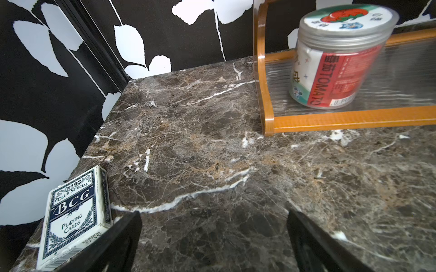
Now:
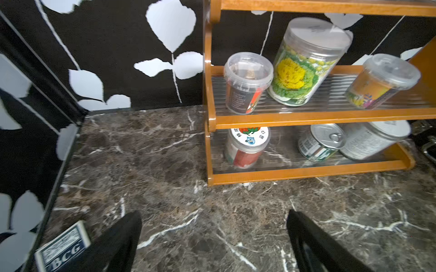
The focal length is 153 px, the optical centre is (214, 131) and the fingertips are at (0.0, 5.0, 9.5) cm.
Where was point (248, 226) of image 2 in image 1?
[355, 204]
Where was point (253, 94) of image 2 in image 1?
out of view
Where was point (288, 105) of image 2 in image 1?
out of view
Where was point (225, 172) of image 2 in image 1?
[294, 114]
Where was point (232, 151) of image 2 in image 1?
[309, 66]
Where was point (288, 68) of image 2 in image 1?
out of view
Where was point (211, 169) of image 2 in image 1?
[270, 109]
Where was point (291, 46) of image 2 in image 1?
out of view
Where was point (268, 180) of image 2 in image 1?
[389, 123]
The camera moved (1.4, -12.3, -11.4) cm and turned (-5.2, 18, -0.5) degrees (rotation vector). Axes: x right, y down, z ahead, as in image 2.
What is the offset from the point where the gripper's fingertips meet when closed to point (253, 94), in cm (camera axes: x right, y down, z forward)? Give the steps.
In image 1: out of view, so can't triangulate
Depth ≈ 21.5 cm
Right of the camera ≈ 5.6 cm
Down from the camera ≈ -5.0 cm
From the fingertips = (right, down, depth) - fingertips = (5.6, -5.0, 21.5) - (0.0, 5.0, 9.5) = (5.6, -10.0, 12.0) cm
Is that point where the fingertips would close? no
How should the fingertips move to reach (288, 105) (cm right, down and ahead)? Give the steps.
In image 1: out of view, so can't triangulate
Depth ≈ 26.9 cm
Right of the camera ≈ 13.1 cm
Down from the camera ≈ -4.3 cm
From the fingertips = (right, down, depth) - fingertips = (13.1, -4.3, 26.9) - (0.0, 5.0, 9.5) = (13.1, -9.3, 17.4) cm
Is that point where the fingertips would close? no
